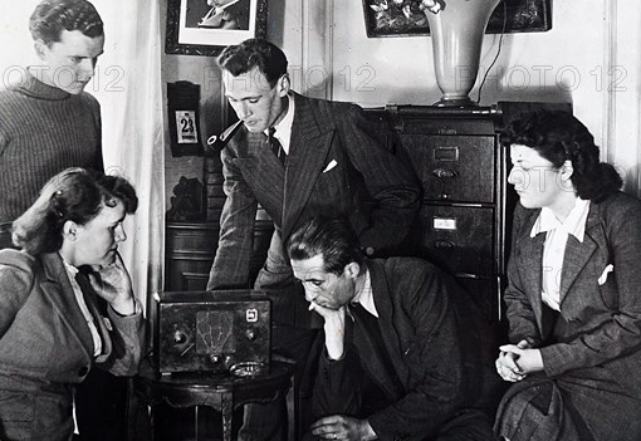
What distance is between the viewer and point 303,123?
2.43m

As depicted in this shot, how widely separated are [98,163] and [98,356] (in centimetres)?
51

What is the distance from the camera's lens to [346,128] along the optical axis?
2449mm

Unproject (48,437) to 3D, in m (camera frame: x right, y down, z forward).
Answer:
(-0.68, 0.54, 2.15)

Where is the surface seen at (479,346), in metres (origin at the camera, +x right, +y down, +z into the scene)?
(0.43, 0.34, 2.34)

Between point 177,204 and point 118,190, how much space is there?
0.21 m

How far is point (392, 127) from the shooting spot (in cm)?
248

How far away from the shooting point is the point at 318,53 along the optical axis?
251cm

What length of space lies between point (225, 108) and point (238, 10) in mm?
274

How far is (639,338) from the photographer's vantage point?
2179 millimetres

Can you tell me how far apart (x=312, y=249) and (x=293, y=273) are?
0.09 metres

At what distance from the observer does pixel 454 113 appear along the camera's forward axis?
241 cm

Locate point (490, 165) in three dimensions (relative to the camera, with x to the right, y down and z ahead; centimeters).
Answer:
(47, -15, 237)

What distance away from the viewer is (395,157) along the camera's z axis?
8.07ft

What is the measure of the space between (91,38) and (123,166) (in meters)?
0.35

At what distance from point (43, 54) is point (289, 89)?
0.66 m

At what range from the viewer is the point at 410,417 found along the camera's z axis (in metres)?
2.31

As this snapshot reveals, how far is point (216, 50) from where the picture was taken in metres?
2.39
